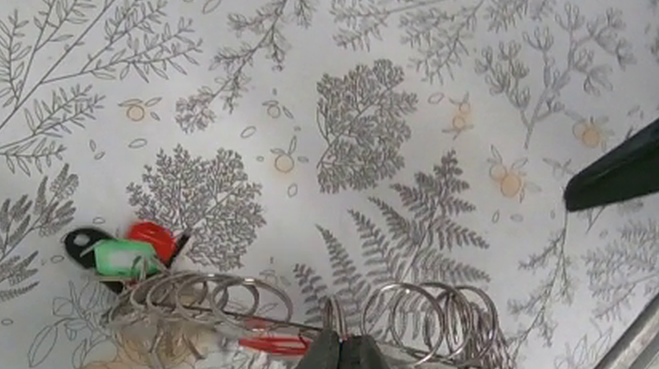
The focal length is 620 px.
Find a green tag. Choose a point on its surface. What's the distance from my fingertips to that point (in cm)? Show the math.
Where the fingertips would meet: at (336, 350), depth ≈ 14.9 cm
Green tag: at (119, 256), depth ≈ 26.4 cm
Ahead = object depth - fingertip depth = 26.4 - 14.9 = 11.5 cm
Right of the fingertips ≈ -9.6 cm
Down from the fingertips ≈ -2.5 cm
Total distance = √(ahead² + right² + down²) = √(11.5² + (-9.6)² + (-2.5)²) = 15.2 cm
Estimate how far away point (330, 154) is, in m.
0.310
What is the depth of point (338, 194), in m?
0.311
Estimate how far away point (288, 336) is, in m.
0.302
